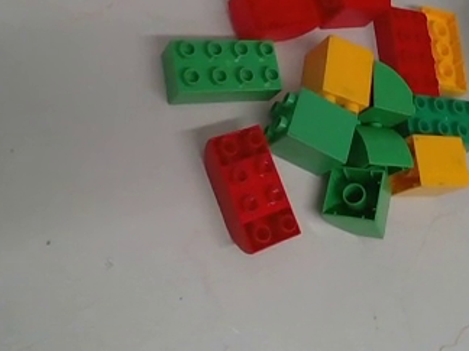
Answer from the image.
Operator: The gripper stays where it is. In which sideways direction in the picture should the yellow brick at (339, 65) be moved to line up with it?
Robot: left
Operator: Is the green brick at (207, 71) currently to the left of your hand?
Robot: yes
